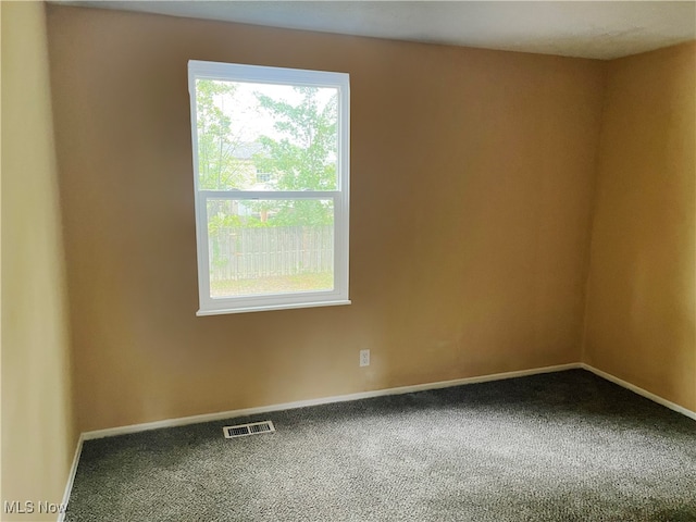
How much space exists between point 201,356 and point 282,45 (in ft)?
6.10

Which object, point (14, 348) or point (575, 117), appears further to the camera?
point (575, 117)

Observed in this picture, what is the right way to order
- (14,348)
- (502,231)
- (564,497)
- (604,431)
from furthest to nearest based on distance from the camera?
1. (502,231)
2. (604,431)
3. (564,497)
4. (14,348)

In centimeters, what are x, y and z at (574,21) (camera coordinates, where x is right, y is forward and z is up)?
(121, 266, 128)

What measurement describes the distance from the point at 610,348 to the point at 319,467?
243cm

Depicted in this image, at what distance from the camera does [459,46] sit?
10.5 feet

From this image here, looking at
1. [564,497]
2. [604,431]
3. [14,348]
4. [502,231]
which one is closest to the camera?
[14,348]

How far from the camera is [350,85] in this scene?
3002 mm

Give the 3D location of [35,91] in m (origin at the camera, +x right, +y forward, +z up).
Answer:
(-1.30, 2.07, 0.70)

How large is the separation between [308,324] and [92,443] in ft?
4.47

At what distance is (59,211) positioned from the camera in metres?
2.51

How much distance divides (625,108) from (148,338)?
11.4ft

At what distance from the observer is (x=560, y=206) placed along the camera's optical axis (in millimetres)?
3648

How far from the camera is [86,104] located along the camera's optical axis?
8.39 feet

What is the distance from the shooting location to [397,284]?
3.31 metres

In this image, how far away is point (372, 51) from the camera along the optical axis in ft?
9.91

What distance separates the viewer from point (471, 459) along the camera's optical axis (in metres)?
2.63

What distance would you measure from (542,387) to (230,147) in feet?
8.76

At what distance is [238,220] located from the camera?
9.64 feet

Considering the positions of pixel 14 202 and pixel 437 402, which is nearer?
pixel 14 202

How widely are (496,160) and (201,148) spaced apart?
194cm

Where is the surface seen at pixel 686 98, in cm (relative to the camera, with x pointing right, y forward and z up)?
(208, 306, 100)

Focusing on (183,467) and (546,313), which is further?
(546,313)
